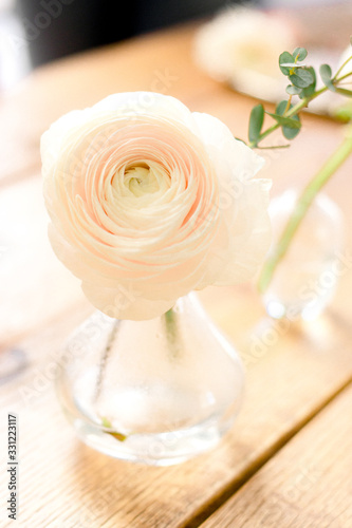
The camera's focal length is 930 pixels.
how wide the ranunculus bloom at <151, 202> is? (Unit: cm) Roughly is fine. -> 8 cm
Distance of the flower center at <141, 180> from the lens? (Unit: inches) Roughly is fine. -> 14 in
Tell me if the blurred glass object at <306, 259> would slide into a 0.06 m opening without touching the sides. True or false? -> true
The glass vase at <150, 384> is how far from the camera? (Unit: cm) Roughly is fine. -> 40 cm
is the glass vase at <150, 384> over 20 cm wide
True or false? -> false
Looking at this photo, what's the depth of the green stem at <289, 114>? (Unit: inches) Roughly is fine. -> 15 in
